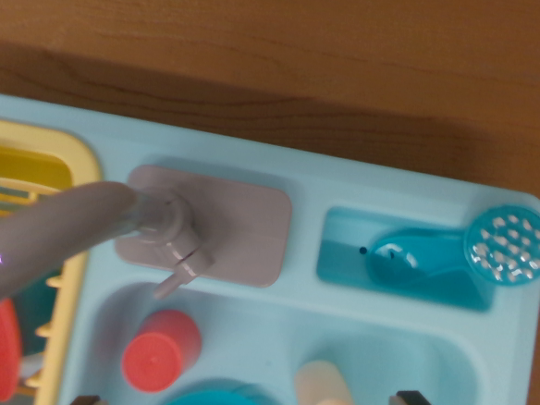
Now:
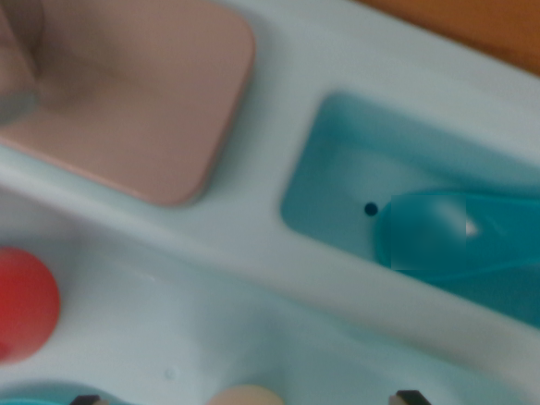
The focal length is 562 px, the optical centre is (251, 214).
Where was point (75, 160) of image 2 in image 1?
[221, 275]
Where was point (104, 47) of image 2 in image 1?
[223, 221]
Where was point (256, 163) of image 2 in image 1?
[300, 253]
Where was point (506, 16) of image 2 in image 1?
[426, 99]
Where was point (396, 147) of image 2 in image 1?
[368, 219]
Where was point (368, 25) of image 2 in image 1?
[340, 172]
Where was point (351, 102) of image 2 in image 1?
[340, 209]
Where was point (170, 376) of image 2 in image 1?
[270, 364]
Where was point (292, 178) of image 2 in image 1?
[319, 255]
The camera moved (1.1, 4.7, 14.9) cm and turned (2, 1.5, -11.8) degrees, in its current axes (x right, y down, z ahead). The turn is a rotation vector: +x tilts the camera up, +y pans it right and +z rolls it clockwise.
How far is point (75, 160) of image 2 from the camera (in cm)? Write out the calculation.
Same point in image 1: (221, 275)
Lens distortion: small
With the camera's turn undone = (221, 275) rotated by (-2, -1.5, 11.8) degrees = (192, 286)
Shift in y = 286 - 160 = 126 px
Pixels from centre = 286 - 214 = 72 px
Depth = (focal length · move down - pixels from centre · move ahead) / shift = (562 · 4.7 - 72 · 14.9) / 126 = (2641.4 - 1072.8) / 126 = 1568.6 / 126 = 12.4 cm
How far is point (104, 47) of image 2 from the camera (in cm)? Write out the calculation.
Same point in image 1: (223, 221)
Lens distortion: small
With the camera's turn undone = (223, 221) rotated by (-2, -1.5, 11.8) degrees = (205, 233)
Shift in y = 233 - 47 = 186 px
Pixels from centre = 233 - 214 = 19 px
Depth = (focal length · move down - pixels from centre · move ahead) / shift = (562 · 4.7 - 19 · 14.9) / 186 = (2641.4 - 283.1) / 186 = 2358.3 / 186 = 12.7 cm
